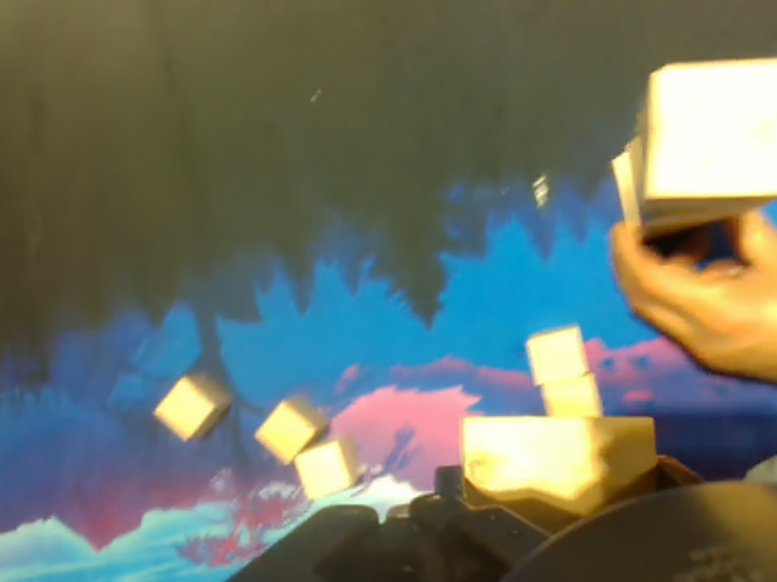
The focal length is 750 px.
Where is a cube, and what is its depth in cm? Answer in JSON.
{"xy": [293, 428], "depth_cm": 49.2}
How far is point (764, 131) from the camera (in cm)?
28.1
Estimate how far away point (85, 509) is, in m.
0.554
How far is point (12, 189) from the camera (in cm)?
55.5
